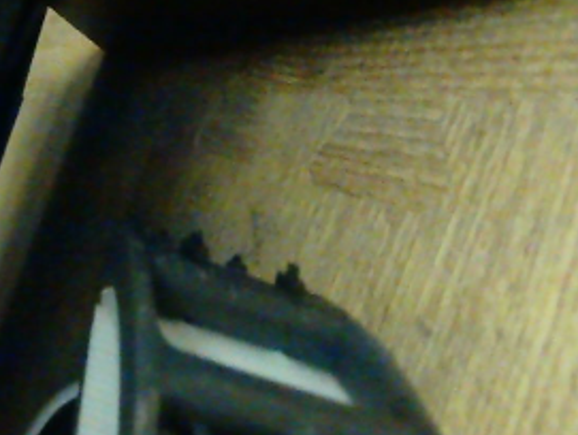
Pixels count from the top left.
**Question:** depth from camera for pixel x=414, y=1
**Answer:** 12.8 centimetres.

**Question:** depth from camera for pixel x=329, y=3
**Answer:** 14.2 centimetres.

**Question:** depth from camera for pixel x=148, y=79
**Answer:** 22.2 centimetres.

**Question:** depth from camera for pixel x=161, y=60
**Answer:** 22.0 centimetres.

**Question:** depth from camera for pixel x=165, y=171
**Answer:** 18.7 centimetres.

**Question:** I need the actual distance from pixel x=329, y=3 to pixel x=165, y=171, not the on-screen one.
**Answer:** 7.3 centimetres.

